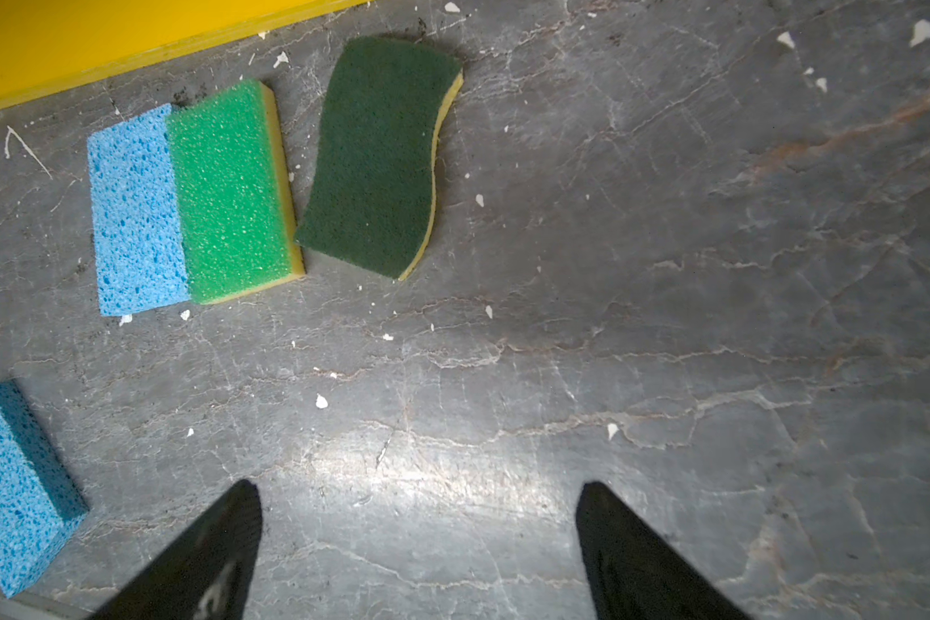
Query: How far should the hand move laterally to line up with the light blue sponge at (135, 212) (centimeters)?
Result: Left 18.5 centimeters
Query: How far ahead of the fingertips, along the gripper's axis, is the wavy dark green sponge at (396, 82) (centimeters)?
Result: 15.8 centimeters
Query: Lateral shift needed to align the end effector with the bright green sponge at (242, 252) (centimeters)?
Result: Left 10.1 centimeters
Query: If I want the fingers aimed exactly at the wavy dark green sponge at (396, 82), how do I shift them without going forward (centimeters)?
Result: Left 1.0 centimeters, up 8.4 centimeters
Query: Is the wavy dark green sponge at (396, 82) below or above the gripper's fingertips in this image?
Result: Above
